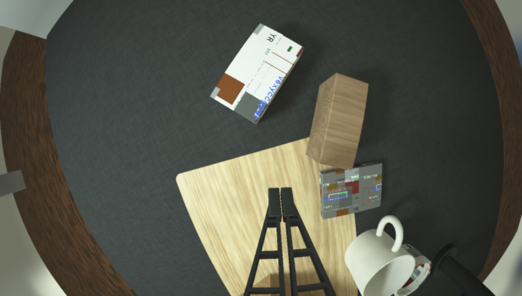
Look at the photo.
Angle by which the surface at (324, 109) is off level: 90°
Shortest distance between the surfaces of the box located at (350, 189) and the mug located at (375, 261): 0.7 inches
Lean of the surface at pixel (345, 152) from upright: 90°
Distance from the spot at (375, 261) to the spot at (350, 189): 4.0 inches
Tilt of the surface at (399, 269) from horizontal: 89°
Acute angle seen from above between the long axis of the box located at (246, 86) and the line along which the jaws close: 56°
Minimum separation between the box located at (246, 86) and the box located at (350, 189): 3.8 inches
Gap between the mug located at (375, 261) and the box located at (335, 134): 4.2 inches
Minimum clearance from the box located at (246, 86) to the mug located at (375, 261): 8.2 inches
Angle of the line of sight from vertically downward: 7°
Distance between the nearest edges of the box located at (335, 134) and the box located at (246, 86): 1.5 inches
